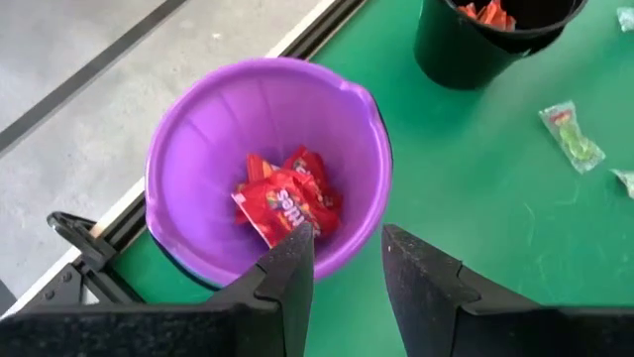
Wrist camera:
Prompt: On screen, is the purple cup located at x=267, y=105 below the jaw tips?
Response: No.

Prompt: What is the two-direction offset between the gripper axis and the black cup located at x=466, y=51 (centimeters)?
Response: Go 13.2 centimeters right and 6.9 centimeters up.

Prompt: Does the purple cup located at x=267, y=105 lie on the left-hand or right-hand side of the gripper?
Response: For the purple cup located at x=267, y=105, it's left.

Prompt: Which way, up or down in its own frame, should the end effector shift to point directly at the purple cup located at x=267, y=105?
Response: The gripper should go up.

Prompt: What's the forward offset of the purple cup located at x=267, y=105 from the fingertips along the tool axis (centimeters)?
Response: 18.7 centimeters more.

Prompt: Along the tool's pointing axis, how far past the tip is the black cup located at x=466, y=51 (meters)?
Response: About 0.240 meters along the axis.

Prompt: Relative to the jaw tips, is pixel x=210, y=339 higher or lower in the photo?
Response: Pixel x=210, y=339 is lower in the photo.

